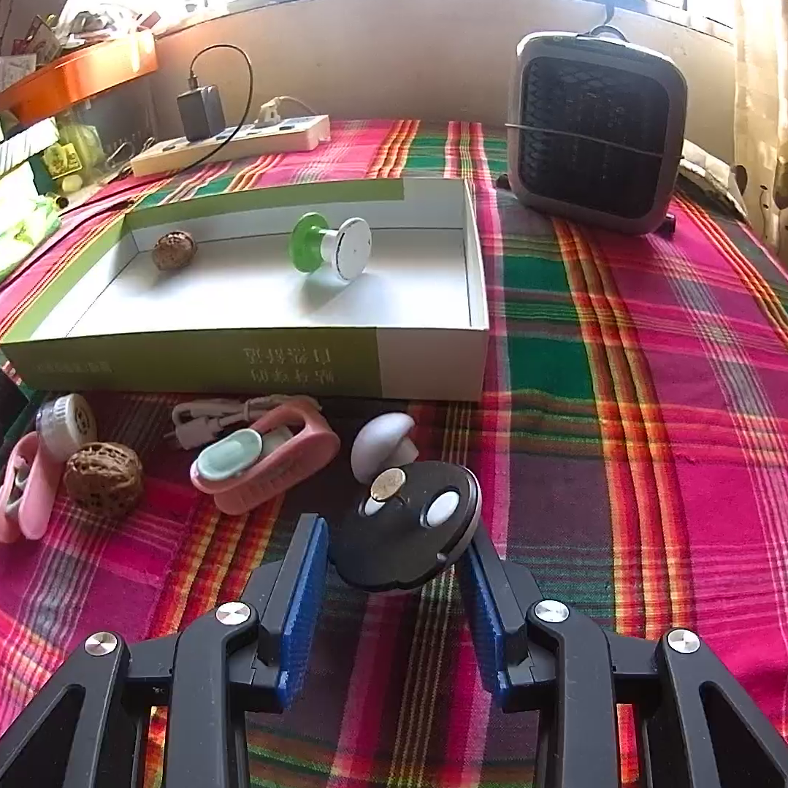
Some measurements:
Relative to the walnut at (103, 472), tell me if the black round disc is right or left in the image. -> Right
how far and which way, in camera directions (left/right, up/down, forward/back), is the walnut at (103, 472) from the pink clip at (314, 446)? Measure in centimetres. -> Left 7.3 centimetres; down 0.9 centimetres; back 1.3 centimetres
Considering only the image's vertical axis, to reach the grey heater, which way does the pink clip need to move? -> Up
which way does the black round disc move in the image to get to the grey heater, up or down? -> Up
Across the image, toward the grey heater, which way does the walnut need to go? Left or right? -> Right
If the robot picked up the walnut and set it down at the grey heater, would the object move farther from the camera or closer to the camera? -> Farther
